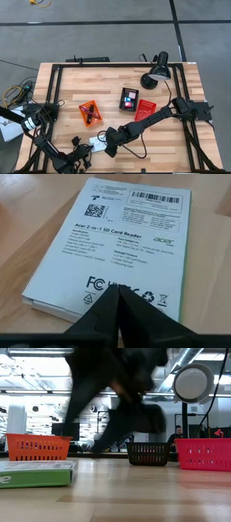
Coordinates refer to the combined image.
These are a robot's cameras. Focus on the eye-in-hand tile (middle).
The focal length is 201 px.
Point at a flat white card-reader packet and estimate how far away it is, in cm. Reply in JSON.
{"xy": [118, 240], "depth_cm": 13.3}
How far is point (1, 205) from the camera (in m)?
0.173
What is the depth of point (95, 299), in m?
0.109
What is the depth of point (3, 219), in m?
0.163
